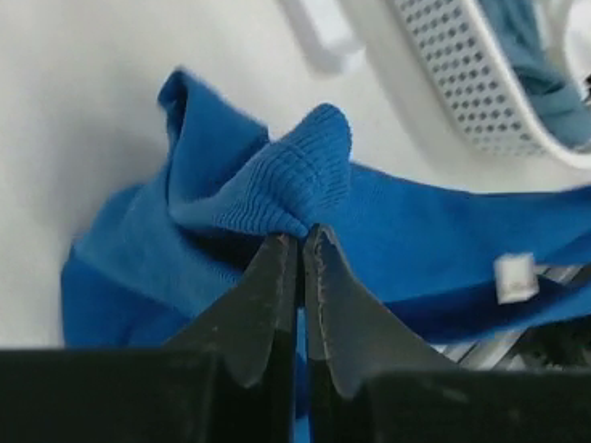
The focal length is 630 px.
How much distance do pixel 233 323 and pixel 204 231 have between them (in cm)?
9.5

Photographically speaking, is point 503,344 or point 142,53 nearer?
point 142,53

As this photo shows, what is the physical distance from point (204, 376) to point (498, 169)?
1.754 feet

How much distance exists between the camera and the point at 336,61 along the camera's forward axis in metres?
0.434

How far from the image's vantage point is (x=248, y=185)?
0.512 ft

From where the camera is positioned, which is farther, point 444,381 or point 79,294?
point 79,294

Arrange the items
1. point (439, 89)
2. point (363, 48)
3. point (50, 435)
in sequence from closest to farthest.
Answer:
point (50, 435)
point (363, 48)
point (439, 89)

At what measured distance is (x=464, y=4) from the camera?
416 mm

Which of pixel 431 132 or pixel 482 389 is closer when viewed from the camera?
pixel 482 389

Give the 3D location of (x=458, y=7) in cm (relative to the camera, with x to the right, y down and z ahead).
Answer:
(11.4, -15.0, 42.4)

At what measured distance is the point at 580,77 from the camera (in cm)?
51.2

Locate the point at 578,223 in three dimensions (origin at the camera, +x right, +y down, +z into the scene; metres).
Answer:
(0.104, 0.001, 0.230)

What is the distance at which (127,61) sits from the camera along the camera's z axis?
37.0 cm

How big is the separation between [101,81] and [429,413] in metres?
0.361

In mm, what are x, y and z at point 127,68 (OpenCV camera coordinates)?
(-101, -92, 369)

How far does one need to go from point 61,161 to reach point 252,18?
165 millimetres

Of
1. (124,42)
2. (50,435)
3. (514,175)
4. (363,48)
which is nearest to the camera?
(50,435)

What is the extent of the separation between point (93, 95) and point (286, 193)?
0.812 ft

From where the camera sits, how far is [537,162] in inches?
22.37

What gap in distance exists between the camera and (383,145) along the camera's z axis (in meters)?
0.470

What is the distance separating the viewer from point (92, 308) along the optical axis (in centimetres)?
32.6

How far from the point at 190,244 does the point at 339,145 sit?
5.9cm

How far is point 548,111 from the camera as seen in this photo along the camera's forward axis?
445 mm
